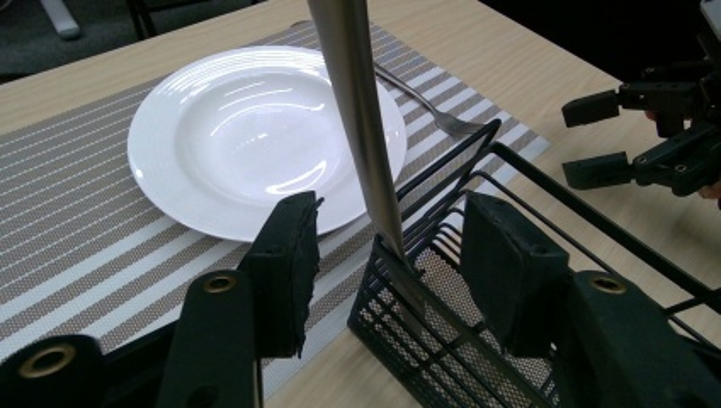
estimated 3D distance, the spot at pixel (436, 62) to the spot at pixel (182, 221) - 0.327 m
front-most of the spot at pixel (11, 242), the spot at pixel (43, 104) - the spot at pixel (11, 242)
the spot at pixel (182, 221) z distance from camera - 0.233 m
